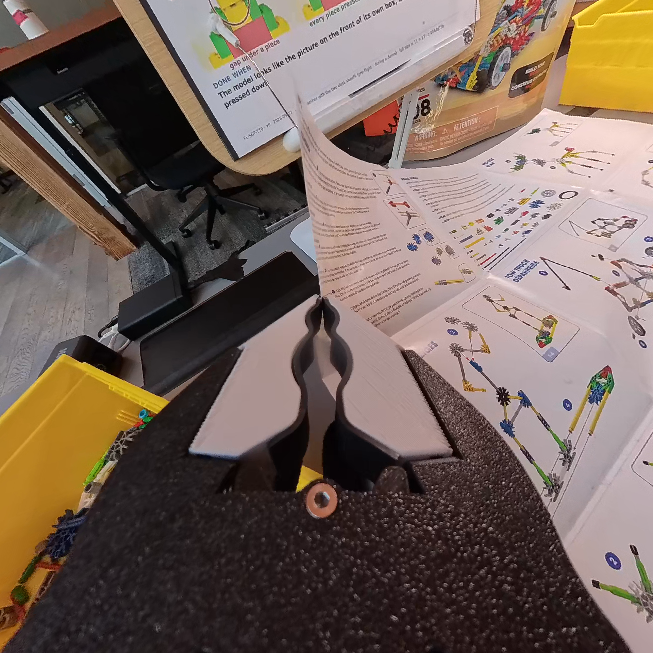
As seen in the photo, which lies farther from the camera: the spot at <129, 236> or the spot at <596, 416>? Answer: spot at <129, 236>
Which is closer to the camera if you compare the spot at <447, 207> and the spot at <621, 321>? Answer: spot at <621, 321>
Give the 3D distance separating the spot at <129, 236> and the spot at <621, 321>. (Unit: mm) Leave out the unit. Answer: 2664
